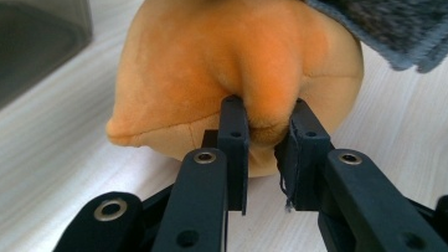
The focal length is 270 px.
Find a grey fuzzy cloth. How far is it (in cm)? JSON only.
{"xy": [411, 13], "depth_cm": 9.9}
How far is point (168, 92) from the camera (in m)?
0.10
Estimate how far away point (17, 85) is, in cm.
19.4
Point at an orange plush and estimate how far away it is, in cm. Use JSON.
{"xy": [227, 37], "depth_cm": 9.0}
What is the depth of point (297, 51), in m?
0.09
